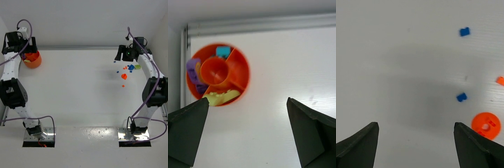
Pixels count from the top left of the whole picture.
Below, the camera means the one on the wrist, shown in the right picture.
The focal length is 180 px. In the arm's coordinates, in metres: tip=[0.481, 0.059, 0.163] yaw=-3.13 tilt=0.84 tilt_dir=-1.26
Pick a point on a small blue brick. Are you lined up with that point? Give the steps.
Small blue brick: at (461, 97)
Spot straight below the gripper: (447, 106)
Gap right in the image ≈ 0.023 m
Gap up in the image ≈ 0.017 m
Image right, in the arm's axes = (cos(yaw), sin(yaw)) = (cos(-3.13), sin(-3.13)) = (-1.000, -0.012)
Image up, in the arm's axes = (-sin(yaw), cos(yaw)) = (0.012, -1.000)
Move = gap right × image right + gap up × image up = 0.023 × (-1.000, -0.012) + 0.017 × (0.012, -1.000) = (-0.023, -0.017) m
Goal = tip + move = (0.481, 0.059) + (-0.023, -0.017) = (0.458, 0.042) m
Distance to move = √((-0.023)² + (-0.017)²) = 0.029 m
Lined up (within 0.02 m)? 0.029 ≥ 0.02, so no
